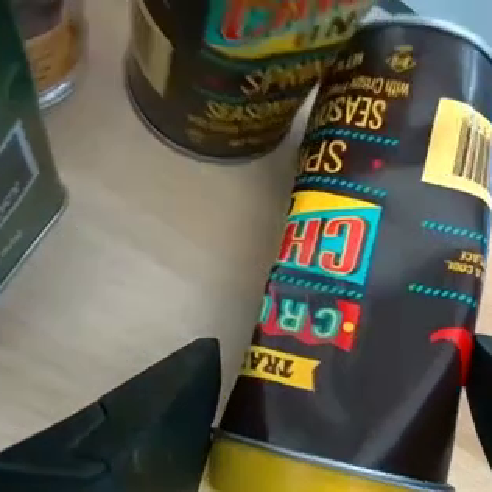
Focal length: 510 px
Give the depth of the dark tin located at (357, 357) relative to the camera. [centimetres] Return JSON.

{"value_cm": 9.2}

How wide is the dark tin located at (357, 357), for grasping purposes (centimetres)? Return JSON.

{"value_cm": 4.2}

